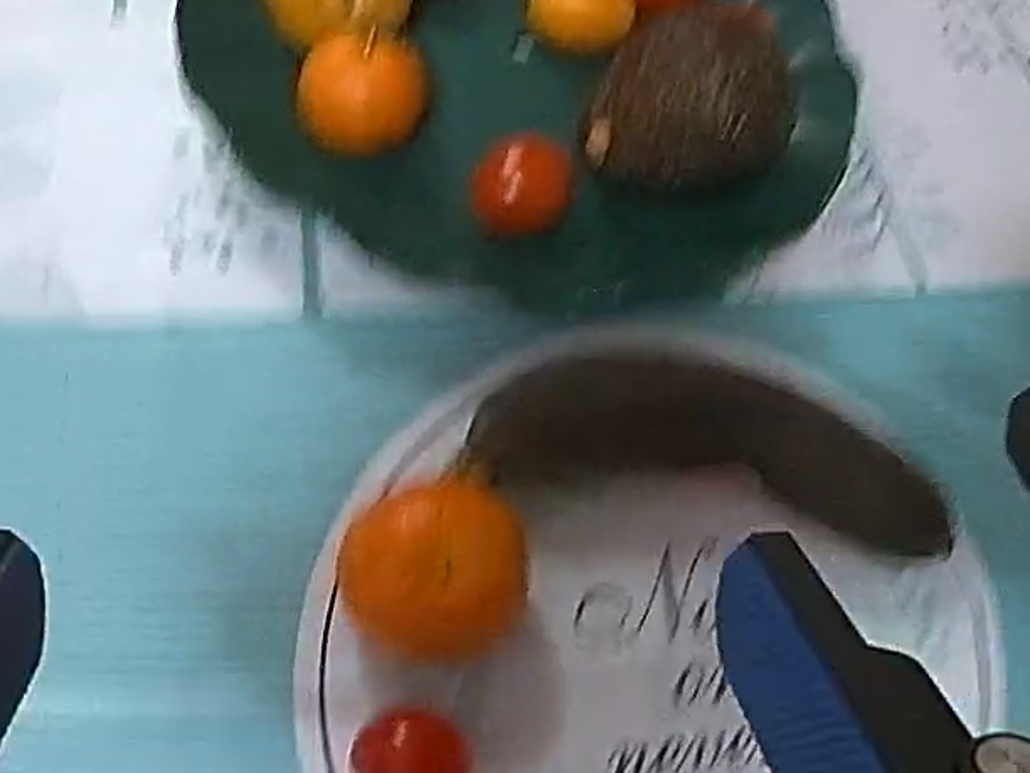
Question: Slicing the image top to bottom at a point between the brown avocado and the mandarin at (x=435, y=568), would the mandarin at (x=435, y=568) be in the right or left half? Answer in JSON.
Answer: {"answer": "left"}

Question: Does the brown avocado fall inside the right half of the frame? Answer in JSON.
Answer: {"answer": "yes"}

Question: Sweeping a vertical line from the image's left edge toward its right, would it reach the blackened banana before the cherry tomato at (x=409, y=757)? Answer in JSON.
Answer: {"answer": "no"}

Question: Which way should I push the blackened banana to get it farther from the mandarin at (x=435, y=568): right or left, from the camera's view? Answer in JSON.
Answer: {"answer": "right"}

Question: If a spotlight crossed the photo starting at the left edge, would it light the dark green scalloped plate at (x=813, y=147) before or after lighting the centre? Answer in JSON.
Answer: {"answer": "after"}

